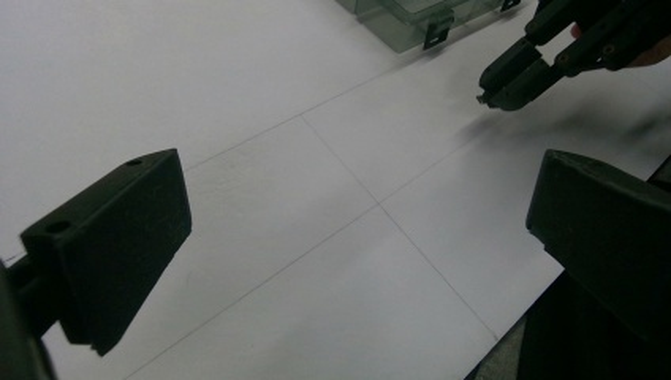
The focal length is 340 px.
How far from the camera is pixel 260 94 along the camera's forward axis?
268mm

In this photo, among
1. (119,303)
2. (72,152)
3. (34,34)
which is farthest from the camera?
(34,34)

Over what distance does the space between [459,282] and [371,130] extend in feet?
0.410

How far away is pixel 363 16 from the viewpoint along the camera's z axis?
317 mm

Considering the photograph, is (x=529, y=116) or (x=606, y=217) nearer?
(x=606, y=217)

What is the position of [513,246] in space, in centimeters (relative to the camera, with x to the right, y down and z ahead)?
(12.0, 3.8, 22.8)

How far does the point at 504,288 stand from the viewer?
0.213 m

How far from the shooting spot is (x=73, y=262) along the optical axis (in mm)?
54

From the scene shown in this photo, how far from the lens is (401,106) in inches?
10.96

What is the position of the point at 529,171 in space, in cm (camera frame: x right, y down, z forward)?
(15.0, -1.3, 26.1)

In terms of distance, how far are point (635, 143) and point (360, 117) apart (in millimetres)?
239

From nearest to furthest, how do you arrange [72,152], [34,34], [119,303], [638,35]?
[119,303]
[638,35]
[72,152]
[34,34]

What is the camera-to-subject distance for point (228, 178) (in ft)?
0.749

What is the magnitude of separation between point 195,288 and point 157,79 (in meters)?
0.169

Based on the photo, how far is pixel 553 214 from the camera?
0.082 m

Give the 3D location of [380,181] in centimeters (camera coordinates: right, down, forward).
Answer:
(3.3, -0.6, 24.1)

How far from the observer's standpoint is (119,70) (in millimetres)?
264

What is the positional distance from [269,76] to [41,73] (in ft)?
0.548

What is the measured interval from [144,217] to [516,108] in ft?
0.810

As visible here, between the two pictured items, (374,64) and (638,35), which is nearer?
(638,35)

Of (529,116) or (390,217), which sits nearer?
(390,217)

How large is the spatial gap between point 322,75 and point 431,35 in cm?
10.3

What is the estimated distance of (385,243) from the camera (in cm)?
21.9
